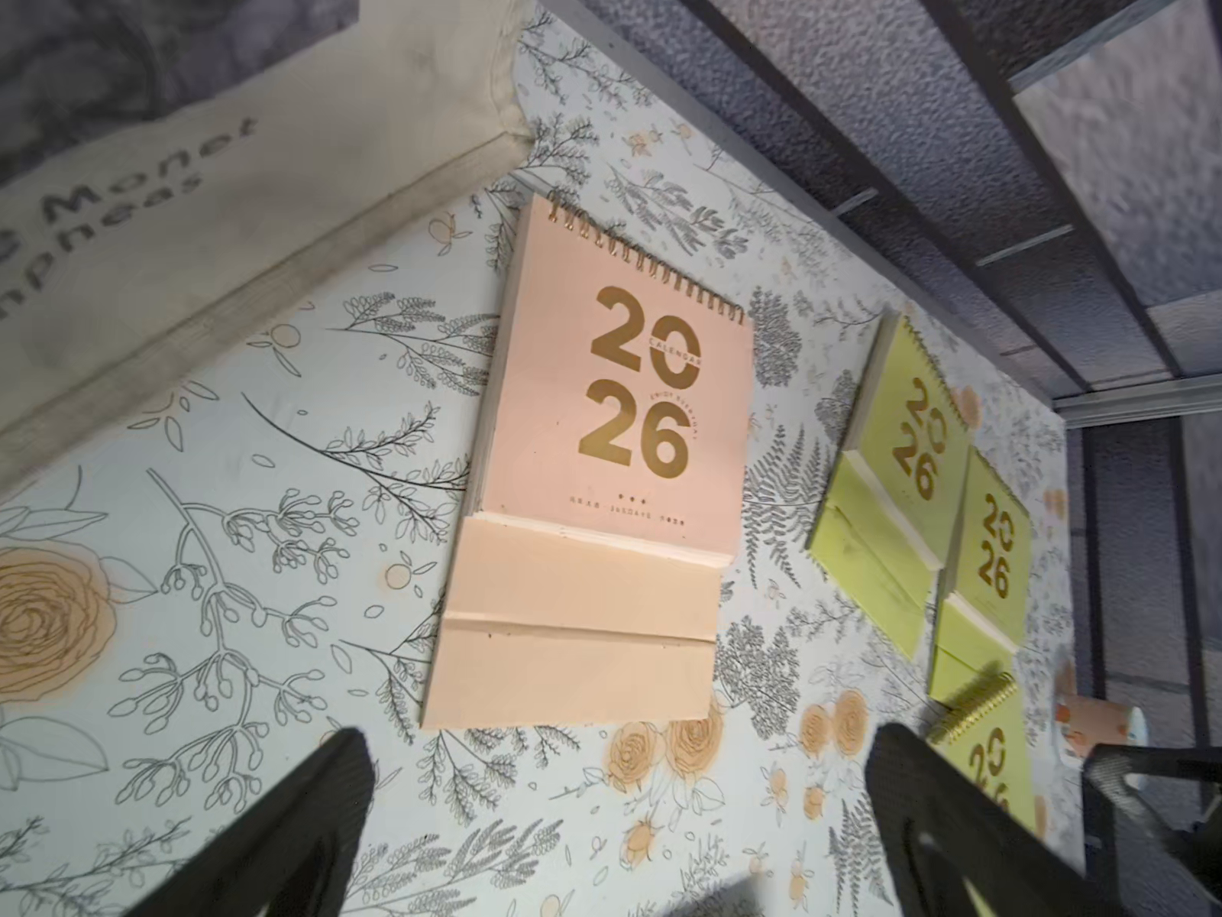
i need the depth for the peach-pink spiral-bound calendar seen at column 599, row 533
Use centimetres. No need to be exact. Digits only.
24
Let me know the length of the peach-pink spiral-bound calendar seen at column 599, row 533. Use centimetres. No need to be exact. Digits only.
21
